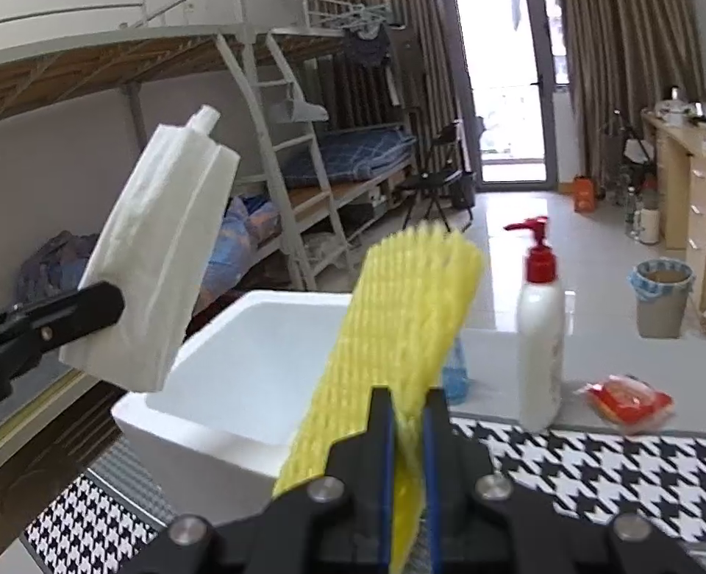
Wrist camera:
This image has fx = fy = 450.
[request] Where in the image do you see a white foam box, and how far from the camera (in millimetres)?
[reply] (230, 366), 358 millimeters
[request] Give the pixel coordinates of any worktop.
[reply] (701, 491)
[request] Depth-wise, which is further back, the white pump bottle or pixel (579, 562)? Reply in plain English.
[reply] Probably the white pump bottle.
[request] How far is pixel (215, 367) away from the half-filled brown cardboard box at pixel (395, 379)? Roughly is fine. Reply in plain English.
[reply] This photo doesn't show any half-filled brown cardboard box.
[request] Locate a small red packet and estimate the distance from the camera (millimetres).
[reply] (627, 399), 355 millimeters
